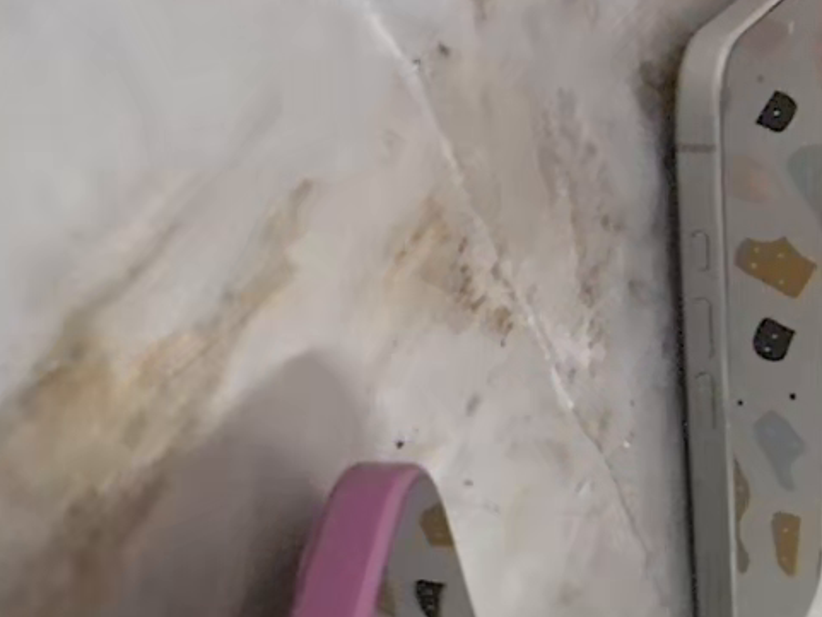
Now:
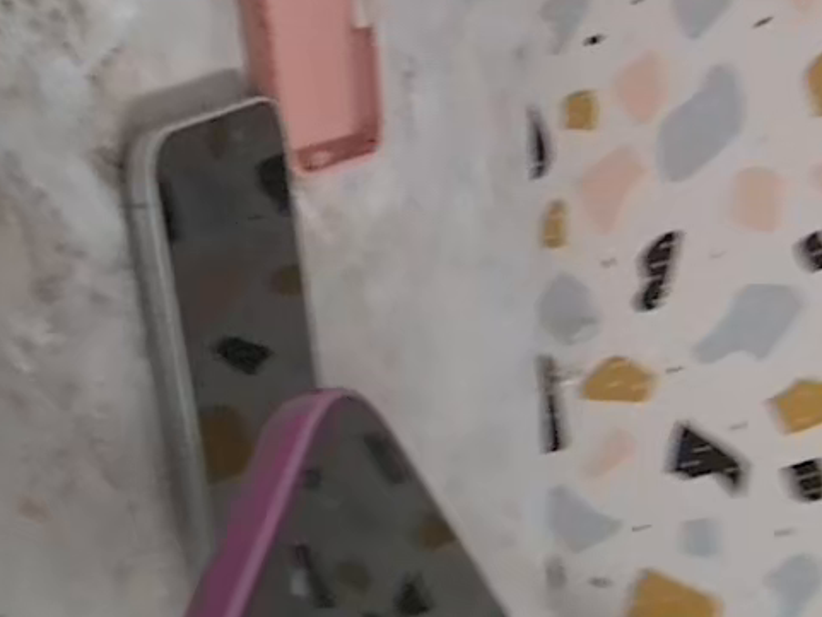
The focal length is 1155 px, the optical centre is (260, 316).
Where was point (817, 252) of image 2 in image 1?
out of view
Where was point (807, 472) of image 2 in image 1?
out of view
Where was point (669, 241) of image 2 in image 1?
out of view
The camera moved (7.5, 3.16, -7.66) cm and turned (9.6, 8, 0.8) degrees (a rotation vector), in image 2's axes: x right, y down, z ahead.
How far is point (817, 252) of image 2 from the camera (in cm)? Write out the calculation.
Match in image 1: out of view, so can't triangulate
Estimated depth ≈ 60.3 cm
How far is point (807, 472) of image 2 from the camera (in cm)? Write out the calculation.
Match in image 1: out of view, so can't triangulate
Estimated depth ≈ 61.3 cm
